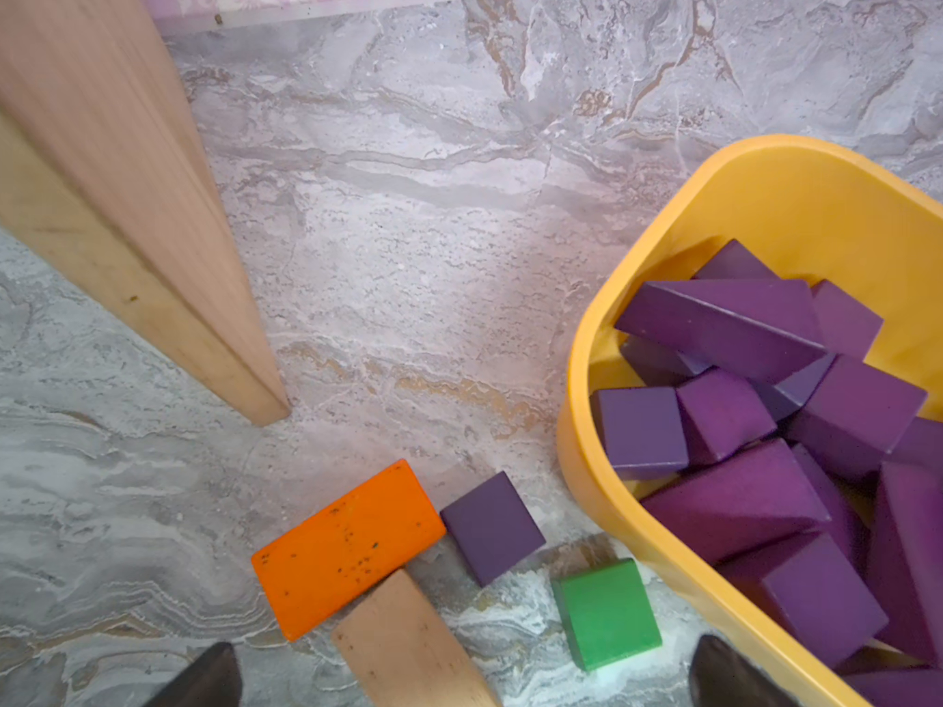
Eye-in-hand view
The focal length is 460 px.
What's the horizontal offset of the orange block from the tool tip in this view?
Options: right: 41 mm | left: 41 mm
left: 41 mm
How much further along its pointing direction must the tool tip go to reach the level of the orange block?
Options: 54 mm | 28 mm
54 mm
